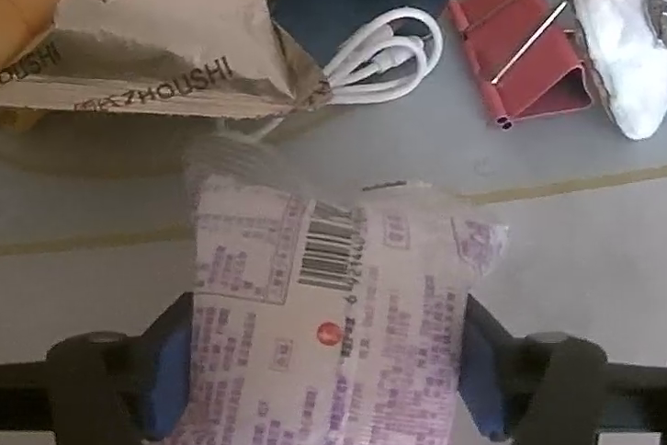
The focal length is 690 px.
**Question:** A list sorted from nearest to farthest from the camera puts the red binder clip before the barcode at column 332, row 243. Is that order wrong or correct?
**Answer:** wrong

**Question:** If I poke the red binder clip on its left side, will it slide toward the centre of the photo?
**Answer:** no

**Question:** If the only one of the red binder clip and the pink wipes packet at column 326, row 317 left unmoved is the one nearest the lens, is the pink wipes packet at column 326, row 317 left unmoved?
**Answer:** yes

**Question:** Scanning the photo bottom row first and moving up, which gets encountered later, the barcode or the red binder clip?
**Answer:** the red binder clip

**Question:** If the red binder clip is nudged a bit to the right in the camera view, does the horizontal gap between it and the pink wipes packet at column 326, row 317 shrink?
**Answer:** no

